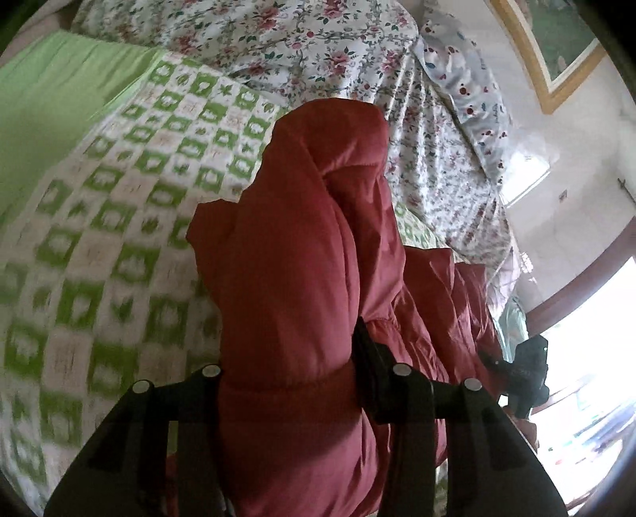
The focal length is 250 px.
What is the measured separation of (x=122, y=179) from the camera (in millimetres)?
200

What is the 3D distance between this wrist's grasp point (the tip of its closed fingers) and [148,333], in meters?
0.131

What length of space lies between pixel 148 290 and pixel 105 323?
0.164ft

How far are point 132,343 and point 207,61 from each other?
0.436 metres

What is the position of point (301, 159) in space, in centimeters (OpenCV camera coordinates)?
(-0.2, -5.1, 11.5)

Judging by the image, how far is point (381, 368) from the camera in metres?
0.077

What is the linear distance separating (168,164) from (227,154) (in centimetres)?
10.0

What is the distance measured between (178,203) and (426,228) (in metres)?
0.664

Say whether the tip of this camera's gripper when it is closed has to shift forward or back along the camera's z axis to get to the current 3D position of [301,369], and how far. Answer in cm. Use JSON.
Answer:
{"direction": "back", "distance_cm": 5.5}

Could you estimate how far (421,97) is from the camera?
386 millimetres

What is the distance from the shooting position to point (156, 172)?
0.773ft

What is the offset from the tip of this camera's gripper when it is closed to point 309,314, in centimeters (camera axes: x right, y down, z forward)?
(0.1, -1.7, -4.9)

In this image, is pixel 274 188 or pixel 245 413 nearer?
pixel 245 413

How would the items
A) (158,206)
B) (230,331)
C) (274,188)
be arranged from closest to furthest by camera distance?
(230,331)
(274,188)
(158,206)

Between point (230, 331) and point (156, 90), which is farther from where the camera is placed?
point (156, 90)

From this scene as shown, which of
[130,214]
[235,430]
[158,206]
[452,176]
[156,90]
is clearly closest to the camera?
[235,430]

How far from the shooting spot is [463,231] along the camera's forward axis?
754 mm

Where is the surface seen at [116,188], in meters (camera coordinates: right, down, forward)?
(-0.200, -0.076, 0.192)

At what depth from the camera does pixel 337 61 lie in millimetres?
309

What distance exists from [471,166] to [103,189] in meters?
0.844

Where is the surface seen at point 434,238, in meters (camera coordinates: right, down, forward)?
(0.407, -0.071, 0.699)

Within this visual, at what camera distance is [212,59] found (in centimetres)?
29.2

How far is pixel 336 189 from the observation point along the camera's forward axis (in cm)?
12.6

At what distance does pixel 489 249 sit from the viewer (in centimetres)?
79.0

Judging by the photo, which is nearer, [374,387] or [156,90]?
[374,387]

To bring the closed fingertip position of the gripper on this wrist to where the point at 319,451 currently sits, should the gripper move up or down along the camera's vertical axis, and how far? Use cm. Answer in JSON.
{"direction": "down", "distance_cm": 2.8}

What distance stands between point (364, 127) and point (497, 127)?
0.624 m
